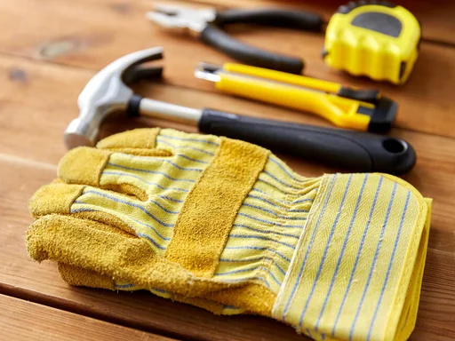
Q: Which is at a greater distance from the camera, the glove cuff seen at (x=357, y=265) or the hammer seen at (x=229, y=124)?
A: The hammer.
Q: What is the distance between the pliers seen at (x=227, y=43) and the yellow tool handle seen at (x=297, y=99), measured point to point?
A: 9.4 centimeters.
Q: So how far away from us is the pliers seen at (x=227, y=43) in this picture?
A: 82.1 centimeters.
